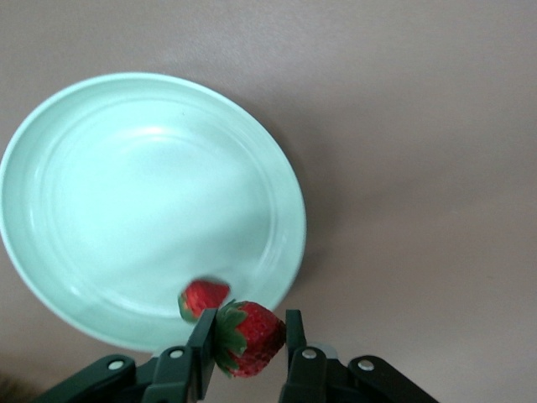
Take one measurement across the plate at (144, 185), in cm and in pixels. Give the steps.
True size ≈ 19.2 cm
Opposite edges: (11, 259), (283, 154)
Size in pixels = √((283 - 11)² + (259 - 154)²) = 292 px
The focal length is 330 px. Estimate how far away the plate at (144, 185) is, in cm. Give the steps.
Distance = focal length · true size / size in pixels = 330 · 19.2 / 292 = 21.7 cm
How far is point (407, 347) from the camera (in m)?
0.288
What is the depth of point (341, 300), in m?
0.269
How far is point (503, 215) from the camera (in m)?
0.251
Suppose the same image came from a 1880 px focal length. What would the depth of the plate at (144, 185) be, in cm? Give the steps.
Distance = focal length · true size / size in pixels = 1880 · 19.2 / 292 = 123.6 cm
